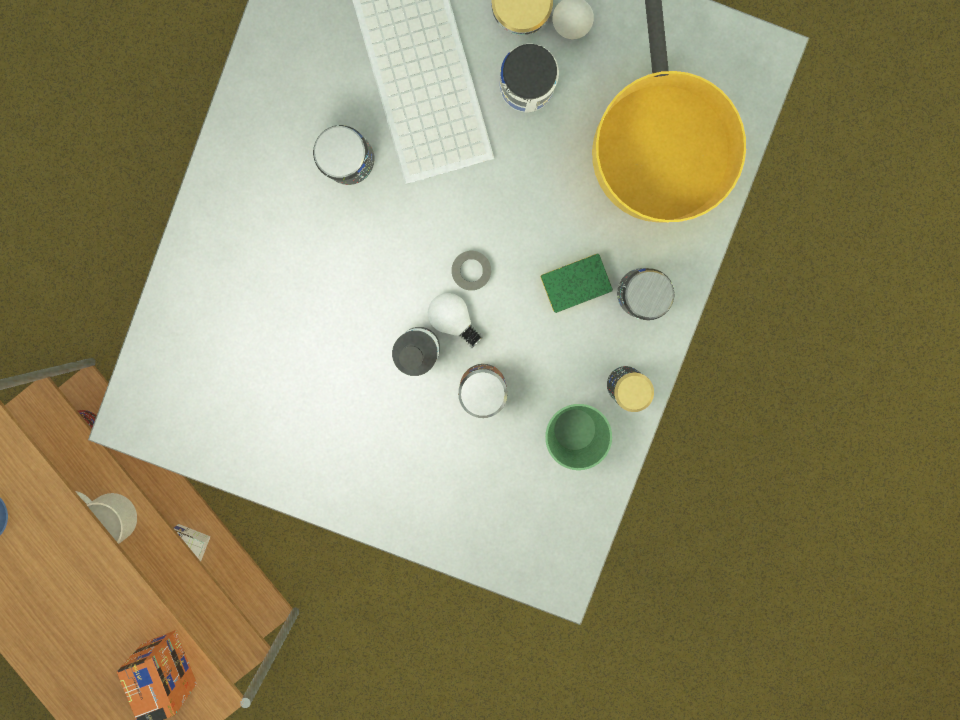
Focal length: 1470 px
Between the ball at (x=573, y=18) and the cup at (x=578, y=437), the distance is 0.6 meters.
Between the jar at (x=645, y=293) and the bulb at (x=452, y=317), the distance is 0.3 meters.
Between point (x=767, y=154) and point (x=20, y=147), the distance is 1.5 meters.
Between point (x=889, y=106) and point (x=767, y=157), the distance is 0.3 meters.
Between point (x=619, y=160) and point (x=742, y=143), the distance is 0.2 meters.
